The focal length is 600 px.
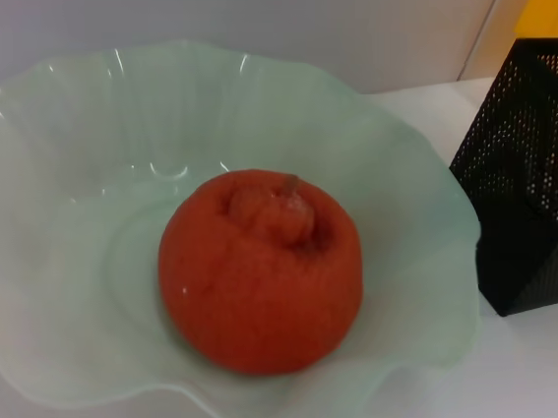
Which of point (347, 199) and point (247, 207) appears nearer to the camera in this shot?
point (247, 207)

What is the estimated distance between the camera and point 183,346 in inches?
9.58

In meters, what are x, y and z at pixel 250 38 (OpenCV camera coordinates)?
(-0.016, -0.097, 0.341)

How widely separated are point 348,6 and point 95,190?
0.185m

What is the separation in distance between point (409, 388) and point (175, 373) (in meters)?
0.097

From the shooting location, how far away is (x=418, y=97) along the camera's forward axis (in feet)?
1.407

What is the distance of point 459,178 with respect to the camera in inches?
11.93

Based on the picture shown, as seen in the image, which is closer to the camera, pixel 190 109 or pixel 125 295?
pixel 125 295

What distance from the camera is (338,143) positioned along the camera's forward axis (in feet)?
1.012

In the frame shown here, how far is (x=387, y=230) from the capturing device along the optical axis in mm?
284

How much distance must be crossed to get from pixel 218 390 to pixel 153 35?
0.184m

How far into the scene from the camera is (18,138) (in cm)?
25.8

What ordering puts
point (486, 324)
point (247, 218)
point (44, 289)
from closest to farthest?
point (247, 218) < point (44, 289) < point (486, 324)

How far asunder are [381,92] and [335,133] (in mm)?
131

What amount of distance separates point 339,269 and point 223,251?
0.045m

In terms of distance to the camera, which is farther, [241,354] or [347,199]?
[347,199]

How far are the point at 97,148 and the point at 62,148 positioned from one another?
0.017 meters

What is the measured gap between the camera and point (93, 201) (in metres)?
0.286

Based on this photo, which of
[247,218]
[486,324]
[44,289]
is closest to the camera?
[247,218]

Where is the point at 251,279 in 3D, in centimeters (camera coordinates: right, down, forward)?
(-1.0, 2.5, 21.2)

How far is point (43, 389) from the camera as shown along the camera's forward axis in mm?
172

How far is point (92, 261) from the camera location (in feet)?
0.867

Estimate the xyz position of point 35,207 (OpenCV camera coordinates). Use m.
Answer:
(-0.106, -0.001, 0.262)
